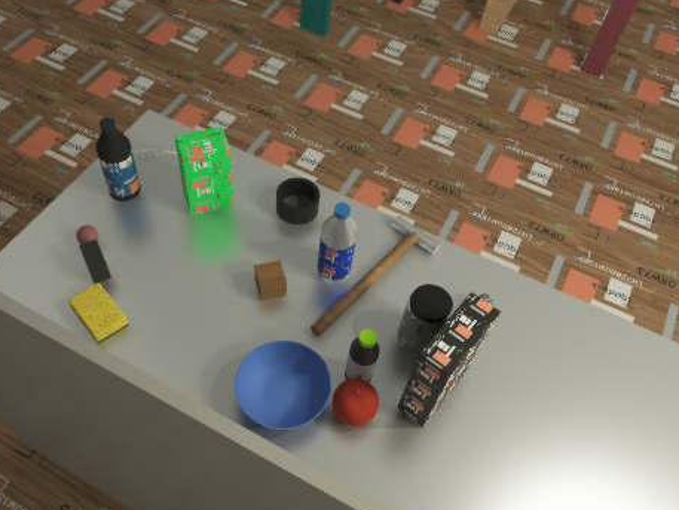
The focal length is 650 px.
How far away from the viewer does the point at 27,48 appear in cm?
259.4

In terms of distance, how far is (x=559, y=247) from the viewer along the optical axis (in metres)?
2.230

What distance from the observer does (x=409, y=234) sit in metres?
1.390

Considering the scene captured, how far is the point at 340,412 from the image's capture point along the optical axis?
110.9cm

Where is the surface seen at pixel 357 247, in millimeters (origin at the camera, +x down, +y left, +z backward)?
(-15, -38, -1385)

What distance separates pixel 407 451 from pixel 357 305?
304mm

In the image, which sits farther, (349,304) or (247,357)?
(349,304)

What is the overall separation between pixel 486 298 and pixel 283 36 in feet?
6.158

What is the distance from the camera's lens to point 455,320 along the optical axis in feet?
3.437

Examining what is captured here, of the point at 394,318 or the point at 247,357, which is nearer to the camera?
the point at 247,357

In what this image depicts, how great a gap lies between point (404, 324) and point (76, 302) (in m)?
0.618

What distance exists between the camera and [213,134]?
130.1cm

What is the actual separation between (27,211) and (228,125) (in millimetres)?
770

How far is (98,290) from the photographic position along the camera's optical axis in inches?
48.47

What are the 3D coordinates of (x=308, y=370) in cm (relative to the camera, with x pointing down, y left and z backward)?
(21.2, 5.7, -118.8)

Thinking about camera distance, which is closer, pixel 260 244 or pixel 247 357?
pixel 247 357

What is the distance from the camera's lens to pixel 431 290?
3.867 ft
